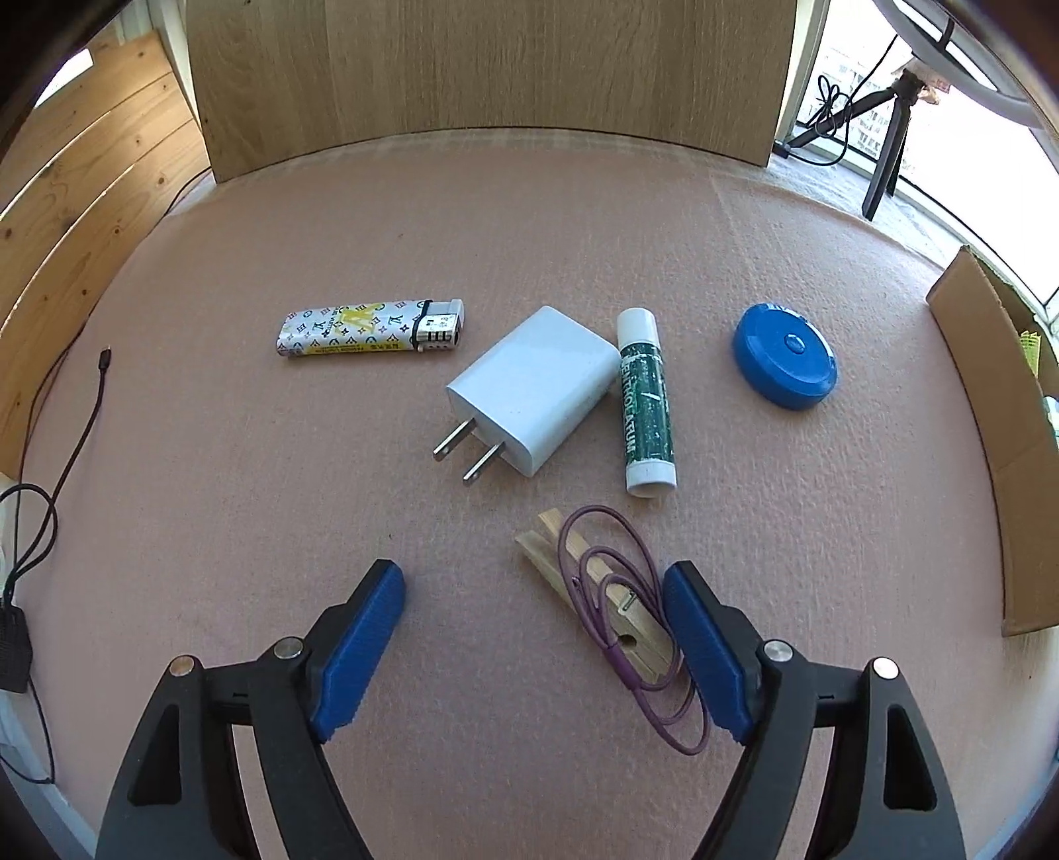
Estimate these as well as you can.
A bar sliding in from the right side of the image would reach which one last, the wooden clothespin or the patterned lighter?
the patterned lighter
If the arm must stay on the far side of the patterned lighter from the green-and-white lip balm tube, which side of the patterned lighter should it be on, right or left?
left
Would the round blue tape measure appear on the right or left if this photo were shown unmirrored?
right
